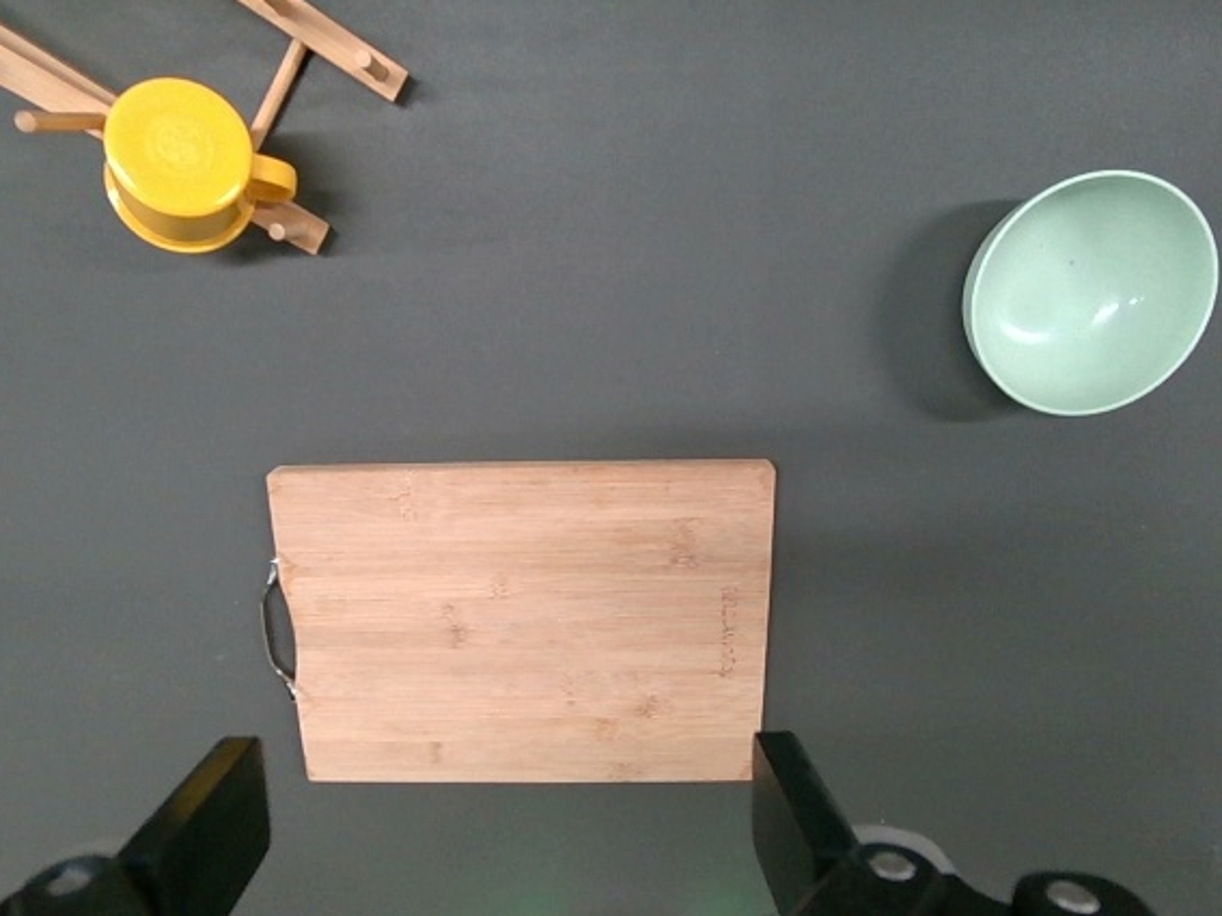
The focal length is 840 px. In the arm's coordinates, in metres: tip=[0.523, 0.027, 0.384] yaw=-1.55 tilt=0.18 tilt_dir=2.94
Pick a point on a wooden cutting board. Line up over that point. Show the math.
Wooden cutting board: at (507, 623)
Going straight down, the gripper lands at: (572, 411)
Error right in the picture ≈ -0.046 m
Error up in the picture ≈ -0.147 m
Picture right, in the arm's axes = (cos(yaw), sin(yaw)) = (cos(-1.55), sin(-1.55)) = (0.021, -1.000)
Picture up, in the arm's axes = (-sin(yaw), cos(yaw)) = (1.000, 0.021)
Move = error right × picture right + error up × picture up = -0.046 × (0.021, -1.000) + (-0.147) × (1.000, 0.021) = (-0.148, 0.043) m
Goal = tip + move = (0.523, 0.027) + (-0.148, 0.043) = (0.375, 0.070) m
Length of the move = √((-0.148)² + 0.043²) = 0.154 m
Lined up already (within 0.02 m)? 0.154 ≥ 0.02, so no
